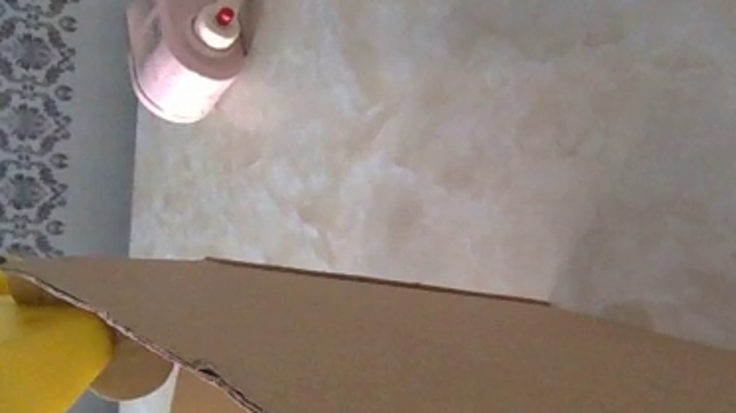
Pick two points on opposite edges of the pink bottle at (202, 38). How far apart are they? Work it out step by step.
Actual size: about 7.8 cm
Edge pixels: (130, 24), (244, 47)
Apparent size = sqrt((244 - 130)^2 + (47 - 24)^2) = 116 px
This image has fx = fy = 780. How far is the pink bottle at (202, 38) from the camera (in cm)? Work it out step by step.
Depth = focal length * actual size / apparent size = 780 * 7.8 / 116 = 52.4 cm
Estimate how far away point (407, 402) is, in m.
0.107
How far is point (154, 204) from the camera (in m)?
0.630
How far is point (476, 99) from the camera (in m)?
0.360
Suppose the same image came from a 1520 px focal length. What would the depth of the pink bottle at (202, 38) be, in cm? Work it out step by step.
Depth = focal length * actual size / apparent size = 1520 * 7.8 / 116 = 102.2 cm
